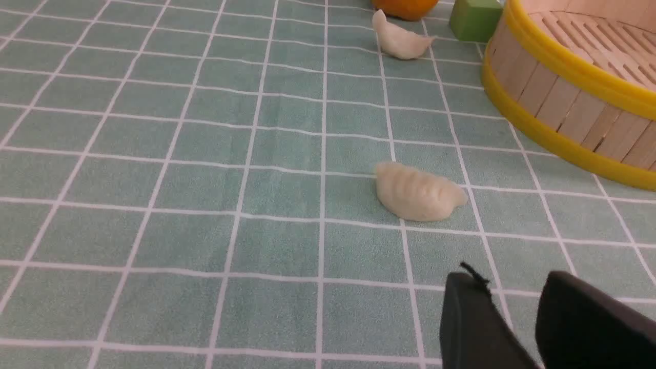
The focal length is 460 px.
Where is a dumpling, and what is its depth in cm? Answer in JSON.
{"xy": [420, 195], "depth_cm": 26.8}
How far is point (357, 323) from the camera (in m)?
0.223
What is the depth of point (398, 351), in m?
0.216
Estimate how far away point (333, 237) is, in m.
0.258
